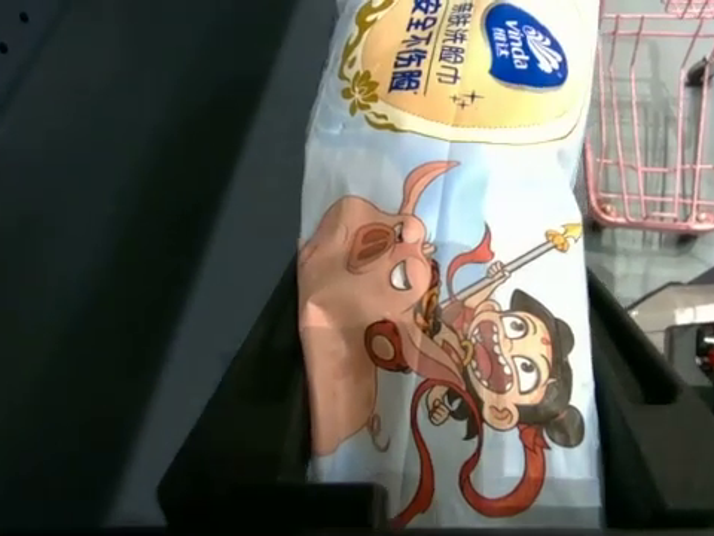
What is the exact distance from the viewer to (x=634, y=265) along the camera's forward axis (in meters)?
1.088

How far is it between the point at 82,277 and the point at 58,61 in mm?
143

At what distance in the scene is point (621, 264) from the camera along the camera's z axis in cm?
109.2

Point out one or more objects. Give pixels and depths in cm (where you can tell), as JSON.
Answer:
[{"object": "pack", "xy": [445, 300]}, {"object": "pink cart", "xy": [667, 119], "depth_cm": 121.3}]

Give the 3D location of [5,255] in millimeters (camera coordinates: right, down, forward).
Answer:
(-175, -6, 258)

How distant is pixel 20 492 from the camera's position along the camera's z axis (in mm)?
215

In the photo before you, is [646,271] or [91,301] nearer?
[91,301]

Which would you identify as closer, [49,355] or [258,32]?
[49,355]

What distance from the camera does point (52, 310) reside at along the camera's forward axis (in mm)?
245

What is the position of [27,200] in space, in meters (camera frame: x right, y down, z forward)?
(-0.172, -0.035, 0.270)

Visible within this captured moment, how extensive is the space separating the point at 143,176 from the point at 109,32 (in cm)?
10.7

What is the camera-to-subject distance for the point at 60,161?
0.278 metres

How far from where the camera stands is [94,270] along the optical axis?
0.823 feet

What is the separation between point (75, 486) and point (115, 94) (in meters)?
0.206

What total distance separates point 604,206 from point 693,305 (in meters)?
0.356

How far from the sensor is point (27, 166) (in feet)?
0.915

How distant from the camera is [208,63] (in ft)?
0.956
